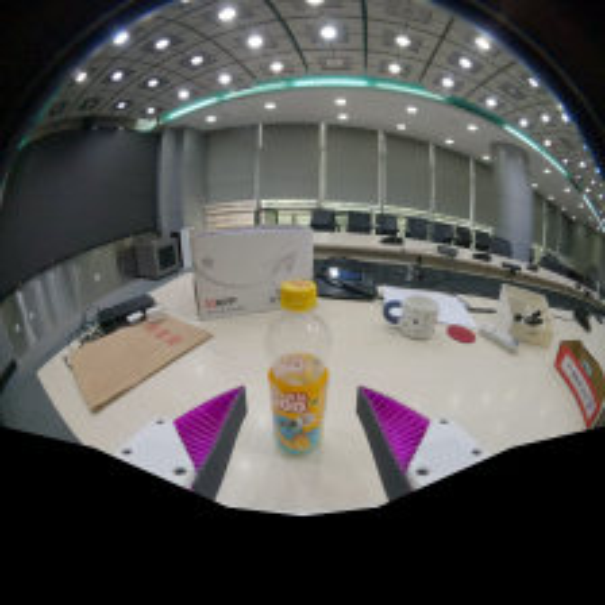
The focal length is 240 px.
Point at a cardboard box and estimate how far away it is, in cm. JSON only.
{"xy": [236, 271], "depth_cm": 56.0}
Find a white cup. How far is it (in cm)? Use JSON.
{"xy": [419, 317], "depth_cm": 48.1}
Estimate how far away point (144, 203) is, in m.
3.218
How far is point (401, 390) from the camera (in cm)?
35.7
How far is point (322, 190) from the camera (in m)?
4.743
